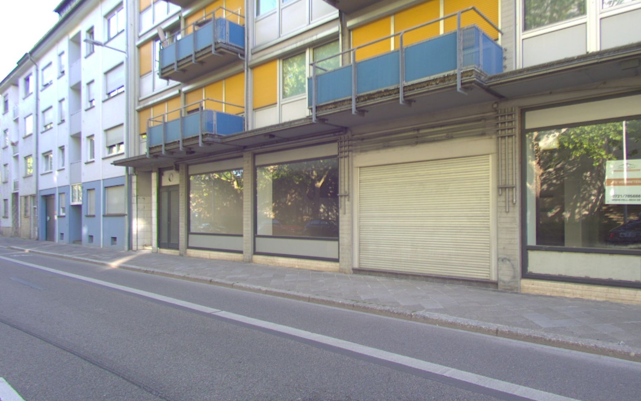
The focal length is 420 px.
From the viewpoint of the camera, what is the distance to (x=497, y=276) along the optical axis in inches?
315

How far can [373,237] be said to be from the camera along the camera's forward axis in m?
10.0

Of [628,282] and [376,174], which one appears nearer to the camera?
[628,282]

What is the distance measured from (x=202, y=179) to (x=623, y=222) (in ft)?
56.8

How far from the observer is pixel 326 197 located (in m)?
21.6

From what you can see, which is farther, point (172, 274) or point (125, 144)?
point (125, 144)

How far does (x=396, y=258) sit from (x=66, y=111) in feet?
78.3

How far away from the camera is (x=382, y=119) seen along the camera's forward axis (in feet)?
31.5

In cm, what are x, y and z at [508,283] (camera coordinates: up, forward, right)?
(-151, 776, 353)

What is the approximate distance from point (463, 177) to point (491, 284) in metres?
2.13

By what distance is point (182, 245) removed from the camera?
15.9m

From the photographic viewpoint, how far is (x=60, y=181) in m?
26.1

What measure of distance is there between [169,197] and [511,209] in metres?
13.1

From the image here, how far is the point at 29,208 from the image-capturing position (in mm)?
31204

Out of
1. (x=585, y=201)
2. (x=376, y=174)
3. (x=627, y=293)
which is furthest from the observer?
(x=585, y=201)

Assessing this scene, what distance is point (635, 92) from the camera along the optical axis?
6631 mm

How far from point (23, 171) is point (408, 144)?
3313 cm

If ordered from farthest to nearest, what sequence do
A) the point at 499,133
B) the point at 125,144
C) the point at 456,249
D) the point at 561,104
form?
the point at 125,144 → the point at 456,249 → the point at 499,133 → the point at 561,104

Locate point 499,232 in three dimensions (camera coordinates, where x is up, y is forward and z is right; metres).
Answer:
(-0.59, 7.94, 3.43)

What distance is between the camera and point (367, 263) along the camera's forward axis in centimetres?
1014

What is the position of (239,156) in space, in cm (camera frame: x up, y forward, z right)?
(137, 1375, -262)

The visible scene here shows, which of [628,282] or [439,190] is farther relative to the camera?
[439,190]

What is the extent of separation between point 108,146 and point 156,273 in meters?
11.5
